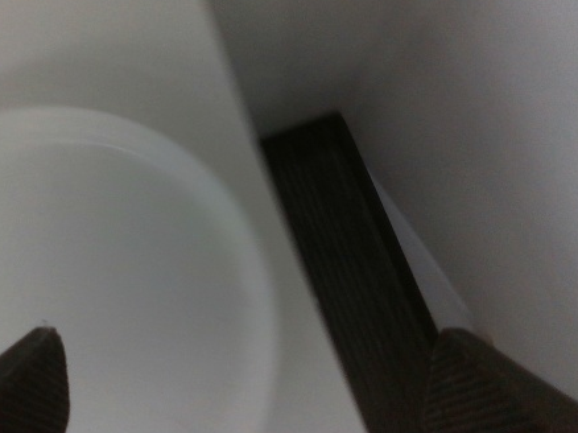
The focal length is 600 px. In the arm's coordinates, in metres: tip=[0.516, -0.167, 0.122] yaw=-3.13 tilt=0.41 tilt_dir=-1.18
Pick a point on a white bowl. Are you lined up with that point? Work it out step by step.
White bowl: at (29, 284)
Spot straight below the gripper: (279, 301)
Offset right in the image ≈ -0.109 m
Offset up in the image ≈ 0.005 m
Image right, in the arm's axes = (cos(yaw), sin(yaw)) = (cos(-3.13), sin(-3.13)) = (-1.000, -0.012)
Image up, in the arm's axes = (-sin(yaw), cos(yaw)) = (0.012, -1.000)
Move = offset right × image right + offset up × image up = -0.109 × (-1.000, -0.012) + 0.005 × (0.012, -1.000) = (0.109, -0.004) m
New position = tip + move = (0.516, -0.167) + (0.109, -0.004) = (0.625, -0.171) m
Length of the move = √(0.109² + (-0.004)²) = 0.109 m
Lined up (within 0.02 m)? 0.109 ≥ 0.02, so no
